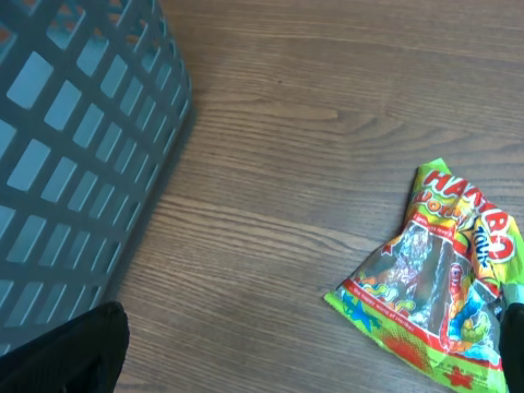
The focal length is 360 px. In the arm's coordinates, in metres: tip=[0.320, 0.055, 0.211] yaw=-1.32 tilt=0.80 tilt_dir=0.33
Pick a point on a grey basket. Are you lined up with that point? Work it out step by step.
Grey basket: pixel (75, 82)
Where the gripper would land if lowered straight down: (327, 322)
Gap right in the picture ≈ -0.135 m
Gap up in the picture ≈ 0.124 m
Picture right, in the arm's axes = (cos(yaw), sin(yaw)) = (cos(-1.32), sin(-1.32)) = (0.248, -0.969)
Picture up, in the arm's axes = (-sin(yaw), cos(yaw)) = (0.969, 0.248)
Move = gap right × picture right + gap up × picture up = -0.135 × (0.248, -0.969) + 0.124 × (0.969, 0.248) = (0.087, 0.162) m
New position = tip + move = (0.320, 0.055) + (0.087, 0.162) = (0.407, 0.217) m
Distance to move = √(0.087² + 0.162²) = 0.184 m
Lined up (within 0.02 m)? 0.184 ≥ 0.02, so no
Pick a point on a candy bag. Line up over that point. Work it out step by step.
Candy bag: pixel (418, 298)
Where the gripper would land if lowered straight down: (327, 322)
Gap right in the picture ≈ 0.069 m
Gap up in the picture ≈ 0.017 m
Picture right, in the arm's axes = (cos(yaw), sin(yaw)) = (cos(-1.32), sin(-1.32)) = (0.248, -0.969)
Picture up, in the arm's axes = (-sin(yaw), cos(yaw)) = (0.969, 0.248)
Move = gap right × picture right + gap up × picture up = 0.069 × (0.248, -0.969) + 0.017 × (0.969, 0.248) = (0.034, -0.063) m
New position = tip + move = (0.320, 0.055) + (0.034, -0.063) = (0.354, -0.008) m
Distance to move = √(0.034² + (-0.063)²) = 0.072 m
Lined up before the move (within 0.02 m)? 0.072 ≥ 0.02, so no
